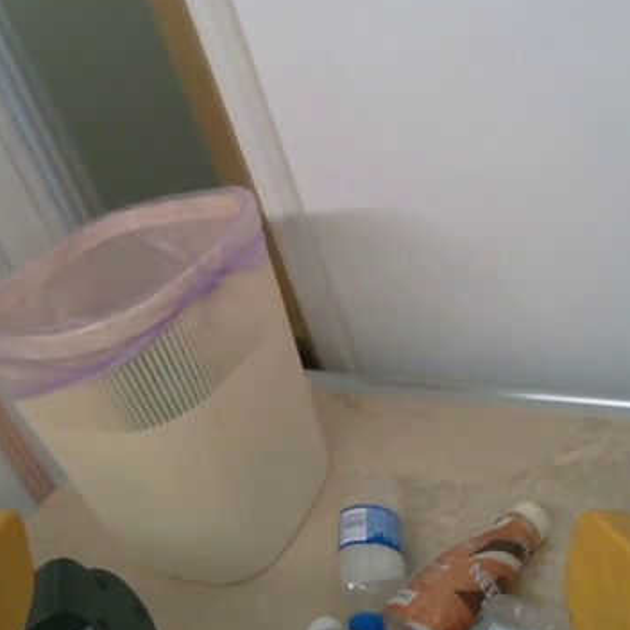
### Against the bin at (172, 437), is the orange bottle down or up in the picture?
Down.

### In comparison with the bin at (172, 437), is the orange bottle positioned left or right in the photo?
Right.

### Does the bin at (172, 437) span less than 10 centimetres in width? (yes/no)
No.

